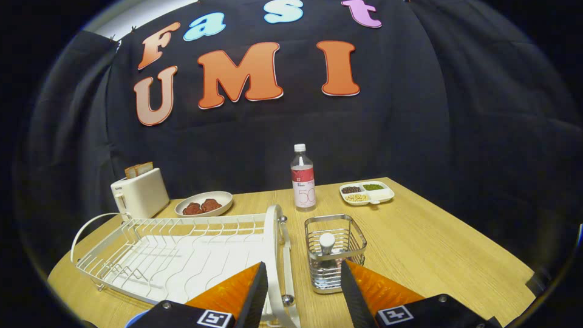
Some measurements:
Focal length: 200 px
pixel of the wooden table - (439, 248)
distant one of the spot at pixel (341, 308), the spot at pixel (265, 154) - The spot at pixel (265, 154).
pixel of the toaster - (140, 194)
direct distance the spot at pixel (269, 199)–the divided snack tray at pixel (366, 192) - 29.1 cm.
